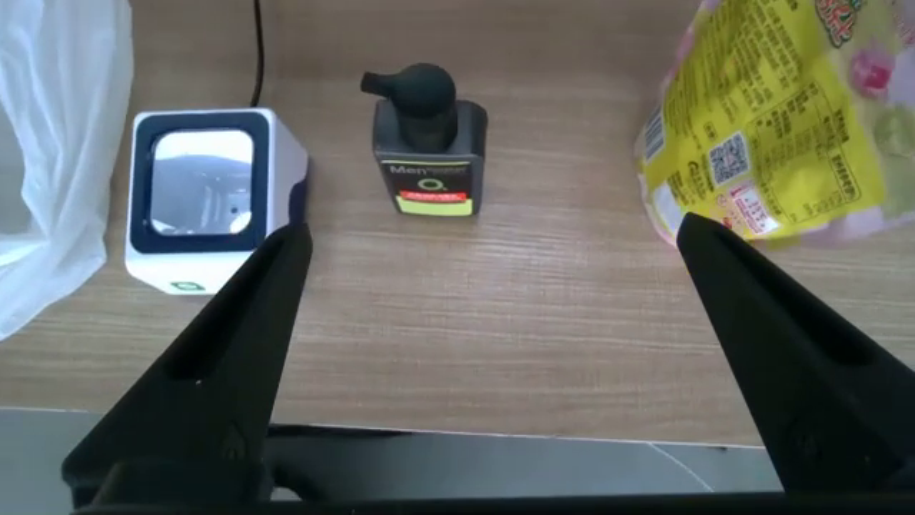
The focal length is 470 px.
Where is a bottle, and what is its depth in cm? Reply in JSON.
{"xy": [431, 126], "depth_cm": 23.0}
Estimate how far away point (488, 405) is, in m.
0.319
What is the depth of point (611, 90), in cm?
37.5
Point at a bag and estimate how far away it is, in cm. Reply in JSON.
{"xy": [65, 36], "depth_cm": 30.9}
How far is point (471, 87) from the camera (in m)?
0.377
